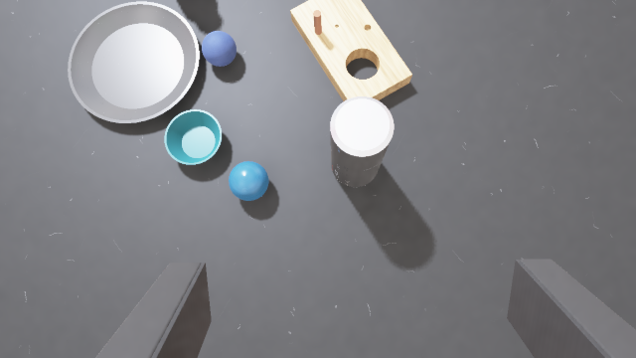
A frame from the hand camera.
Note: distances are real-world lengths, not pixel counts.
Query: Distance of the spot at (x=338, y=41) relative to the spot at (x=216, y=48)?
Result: 13.9 cm
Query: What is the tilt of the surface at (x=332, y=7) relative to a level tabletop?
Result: 0 deg
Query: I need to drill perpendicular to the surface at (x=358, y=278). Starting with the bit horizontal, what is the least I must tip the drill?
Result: 90 deg
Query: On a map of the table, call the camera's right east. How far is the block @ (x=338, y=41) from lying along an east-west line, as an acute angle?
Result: 60 deg
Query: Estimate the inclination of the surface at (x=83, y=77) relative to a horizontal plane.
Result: 30 deg
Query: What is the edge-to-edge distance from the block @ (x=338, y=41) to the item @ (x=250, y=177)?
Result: 11.9 cm
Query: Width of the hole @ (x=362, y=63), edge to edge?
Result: 3.9 cm
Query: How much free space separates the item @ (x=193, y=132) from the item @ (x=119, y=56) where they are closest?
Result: 1.7 cm
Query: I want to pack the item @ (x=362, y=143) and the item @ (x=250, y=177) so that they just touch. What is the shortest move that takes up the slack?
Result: 7.0 cm
